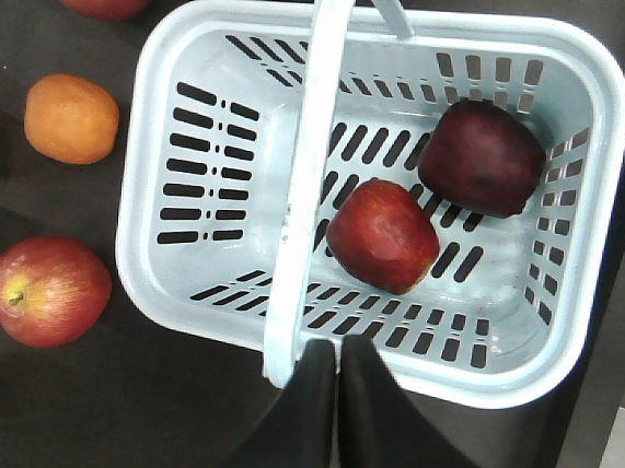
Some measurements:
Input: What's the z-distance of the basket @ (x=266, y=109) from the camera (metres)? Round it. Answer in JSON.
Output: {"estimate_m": 0.44}
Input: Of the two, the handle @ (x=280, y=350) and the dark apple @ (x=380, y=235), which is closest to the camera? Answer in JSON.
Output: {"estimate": "handle"}
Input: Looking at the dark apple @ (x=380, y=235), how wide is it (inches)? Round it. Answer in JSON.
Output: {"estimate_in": 3}
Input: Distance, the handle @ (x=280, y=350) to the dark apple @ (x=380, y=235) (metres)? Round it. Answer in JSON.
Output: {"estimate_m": 0.23}
